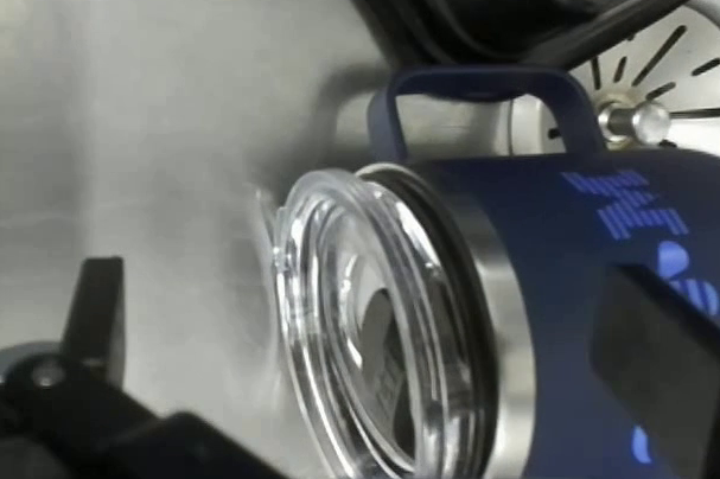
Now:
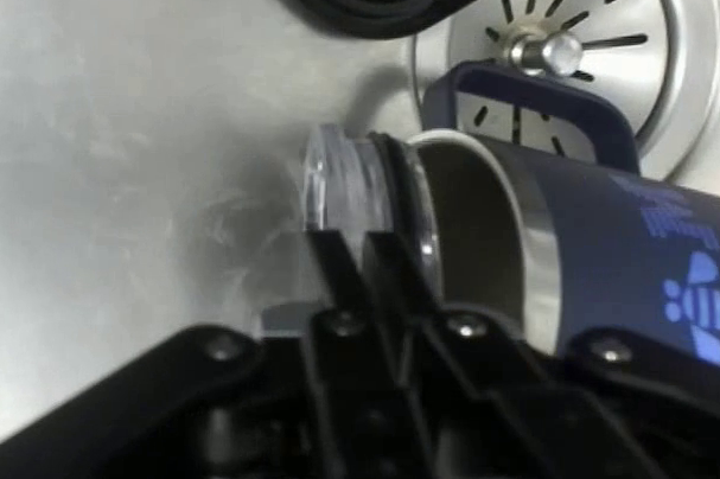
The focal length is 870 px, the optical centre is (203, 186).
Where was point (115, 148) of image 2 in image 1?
[228, 196]
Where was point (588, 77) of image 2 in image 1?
[672, 145]
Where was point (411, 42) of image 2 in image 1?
[508, 106]
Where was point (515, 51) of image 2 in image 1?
[605, 119]
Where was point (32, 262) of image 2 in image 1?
[145, 299]
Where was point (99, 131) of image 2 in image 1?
[214, 178]
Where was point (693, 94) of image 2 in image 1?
out of view
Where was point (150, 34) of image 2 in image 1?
[266, 90]
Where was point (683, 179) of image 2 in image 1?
out of view
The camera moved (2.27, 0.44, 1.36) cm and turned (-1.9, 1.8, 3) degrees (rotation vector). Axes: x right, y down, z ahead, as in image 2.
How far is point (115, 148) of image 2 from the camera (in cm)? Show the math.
Same point in image 1: (228, 196)
Lens distortion: small
Corrected for the turn = (228, 196) rotated by (1.9, -1.8, -3) degrees = (200, 167)
Parallax in x = 200 - 115 = 85 px
Pixels from centre = 200 - 203 = -3 px
Depth = (focal length * move right - pixels from centre * move ahead) / parallax = (870 * 2.27 - (-3) * 1.36) / 85 = (1974.9 - (-4.08)) / 85 = 1978.98 / 85 = 23.3 cm
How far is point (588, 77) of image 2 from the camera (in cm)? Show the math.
Same point in image 1: (672, 145)
Lens distortion: small
Corrected for the turn = (672, 145) rotated by (1.9, -1.8, -3) degrees = (635, 93)
Parallax in x = 635 - 588 = 47 px
Pixels from centre = 635 - 203 = 432 px
Depth = (focal length * move right - pixels from centre * move ahead) / parallax = (870 * 2.27 - 432 * 1.36) / 47 = (1974.9 - 587.52) / 47 = 1387.38 / 47 = 29.5 cm
